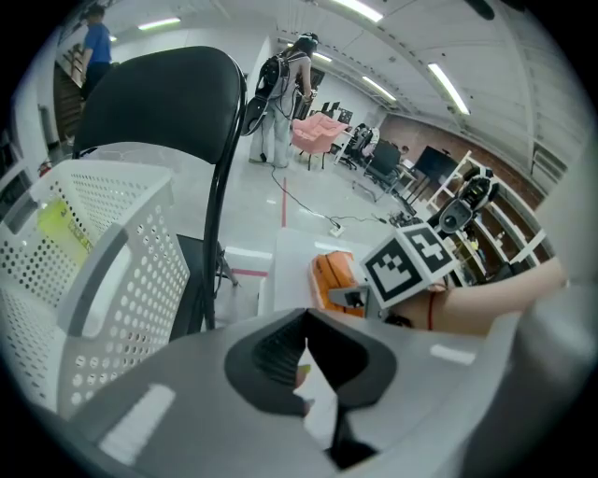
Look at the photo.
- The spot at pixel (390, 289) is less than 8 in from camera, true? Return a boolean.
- true
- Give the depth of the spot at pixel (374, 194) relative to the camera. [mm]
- about 2566 mm
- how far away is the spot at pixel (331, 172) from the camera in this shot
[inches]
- about 94.0 in
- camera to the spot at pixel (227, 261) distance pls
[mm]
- about 693 mm
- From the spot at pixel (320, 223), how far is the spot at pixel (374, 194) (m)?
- about 1.995 m
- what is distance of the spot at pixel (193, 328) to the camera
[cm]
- about 19.2 cm
